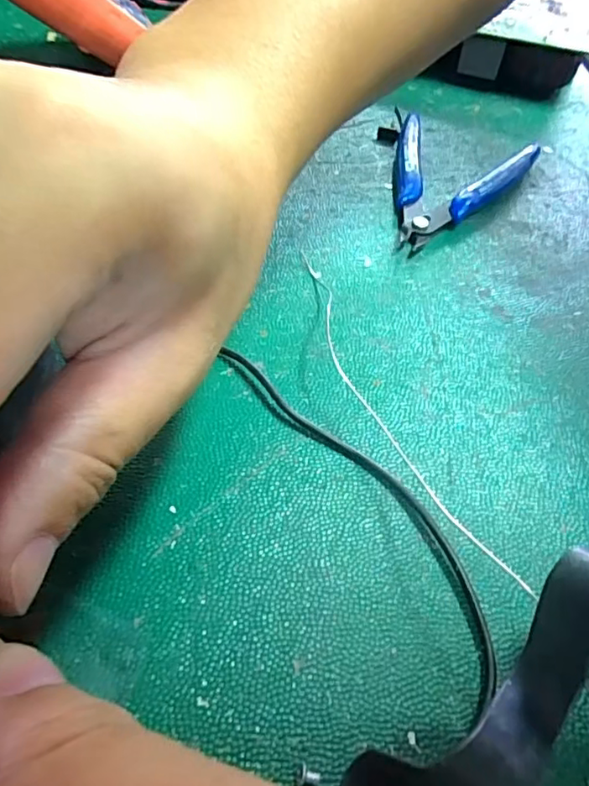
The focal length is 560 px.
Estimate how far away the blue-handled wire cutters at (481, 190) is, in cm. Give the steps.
Opposite edges: (394, 154), (540, 154)
Real size: about 7.6 cm
Apparent size = 540 - 394 = 146 px
Distance from the camera = focal length * real size / apparent size = 560 * 7.6 / 146 = 29.2 cm
